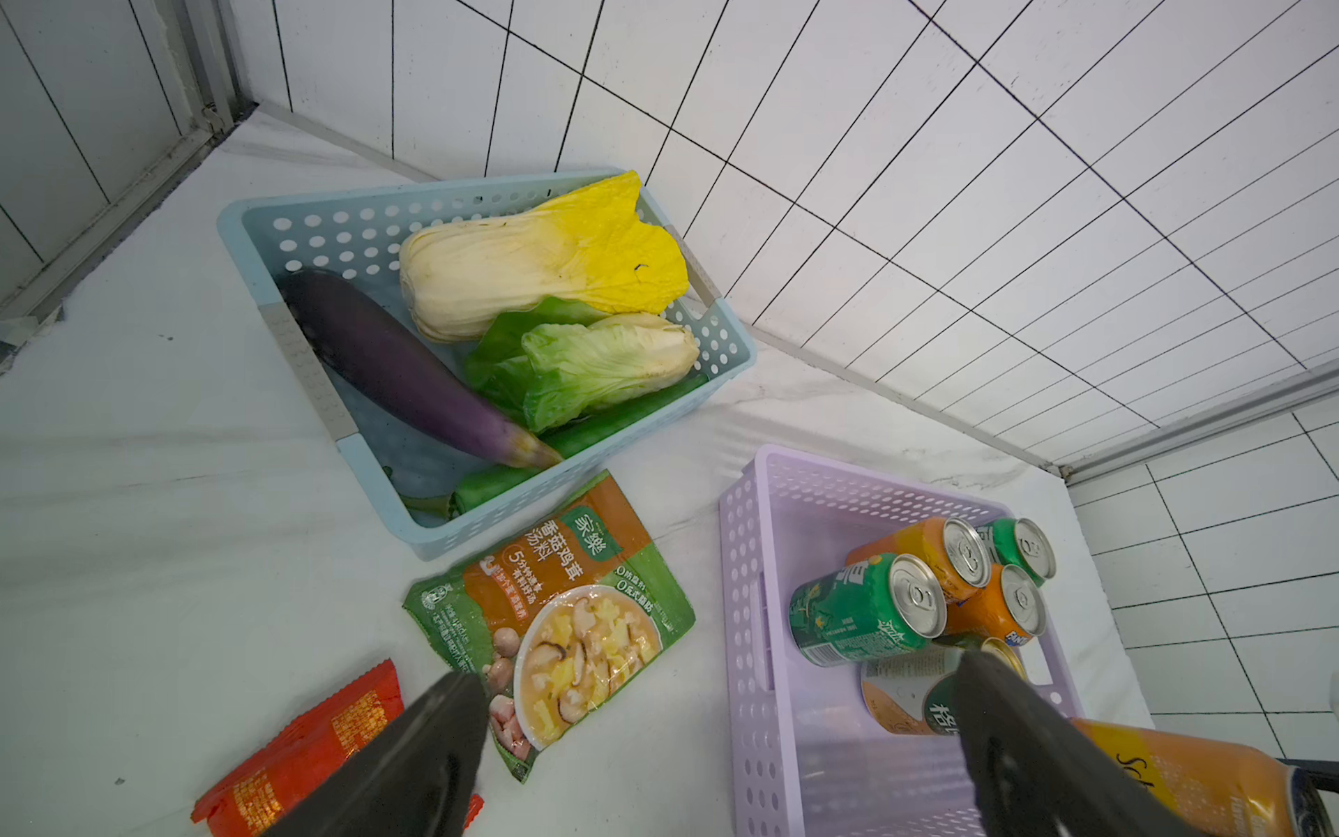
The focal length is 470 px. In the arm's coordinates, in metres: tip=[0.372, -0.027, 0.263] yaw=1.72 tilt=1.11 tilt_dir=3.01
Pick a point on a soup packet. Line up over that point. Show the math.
Soup packet: pixel (560, 612)
Where the gripper would land: (484, 721)
Gap right in the image ≈ 0.032 m
Gap up in the image ≈ 0.059 m
Image right, in the arm's axes = (cos(yaw), sin(yaw)) = (cos(1.72), sin(1.72)) = (-0.149, 0.989)
Image up, in the arm's axes = (-sin(yaw), cos(yaw)) = (-0.989, -0.149)
Move = gap right × image right + gap up × image up = 0.032 × (-0.149, 0.989) + 0.059 × (-0.989, -0.149) = (-0.063, 0.023) m
Goal = tip + move = (0.372, -0.027) + (-0.063, 0.023) = (0.309, -0.004) m
Length of the move = √((-0.063)² + 0.023²) = 0.067 m
Already lined up (within 0.02 m)? 0.067 ≥ 0.02, so no
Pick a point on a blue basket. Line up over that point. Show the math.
Blue basket: pixel (337, 231)
Where the gripper would land: (484, 721)
Gap right in the image ≈ -0.155 m
Gap up in the image ≈ 0.245 m
Image right, in the arm's axes = (cos(yaw), sin(yaw)) = (cos(1.72), sin(1.72)) = (-0.149, 0.989)
Image up, in the arm's axes = (-sin(yaw), cos(yaw)) = (-0.989, -0.149)
Move = gap right × image right + gap up × image up = -0.155 × (-0.149, 0.989) + 0.245 × (-0.989, -0.149) = (-0.219, -0.190) m
Goal = tip + move = (0.372, -0.027) + (-0.219, -0.190) = (0.153, -0.217) m
Length of the move = √((-0.219)² + (-0.190)²) = 0.290 m
Already lined up (within 0.02 m)? 0.290 ≥ 0.02, so no
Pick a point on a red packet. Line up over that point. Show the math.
Red packet: pixel (286, 771)
Where the gripper would land: (484, 721)
Gap right in the image ≈ -0.086 m
Gap up in the image ≈ -0.019 m
Image right, in the arm's axes = (cos(yaw), sin(yaw)) = (cos(1.72), sin(1.72)) = (-0.149, 0.989)
Image up, in the arm's axes = (-sin(yaw), cos(yaw)) = (-0.989, -0.149)
Move = gap right × image right + gap up × image up = -0.086 × (-0.149, 0.989) + (-0.019) × (-0.989, -0.149) = (0.032, -0.082) m
Goal = tip + move = (0.372, -0.027) + (0.032, -0.082) = (0.404, -0.109) m
Length of the move = √(0.032² + (-0.082)²) = 0.088 m
Already lined up (within 0.02 m)? 0.088 ≥ 0.02, so no
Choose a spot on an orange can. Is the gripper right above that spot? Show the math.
Orange can: pixel (941, 542)
Where the gripper would land: (484, 721)
Gap right in the image ≈ 0.302 m
Gap up in the image ≈ 0.117 m
Image right, in the arm's axes = (cos(yaw), sin(yaw)) = (cos(1.72), sin(1.72)) = (-0.149, 0.989)
Image up, in the arm's axes = (-sin(yaw), cos(yaw)) = (-0.989, -0.149)
Move = gap right × image right + gap up × image up = 0.302 × (-0.149, 0.989) + 0.117 × (-0.989, -0.149) = (-0.161, 0.281) m
Goal = tip + move = (0.372, -0.027) + (-0.161, 0.281) = (0.211, 0.254) m
Length of the move = √((-0.161)² + 0.281²) = 0.324 m
Lined up (within 0.02 m)? 0.324 ≥ 0.02, so no
